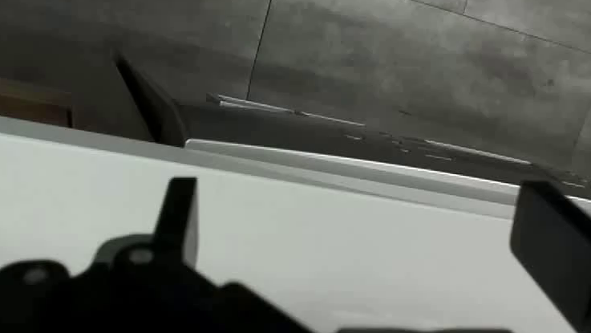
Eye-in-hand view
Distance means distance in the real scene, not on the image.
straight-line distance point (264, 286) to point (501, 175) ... 24 cm
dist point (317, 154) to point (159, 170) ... 13 cm
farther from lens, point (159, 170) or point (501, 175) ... point (501, 175)
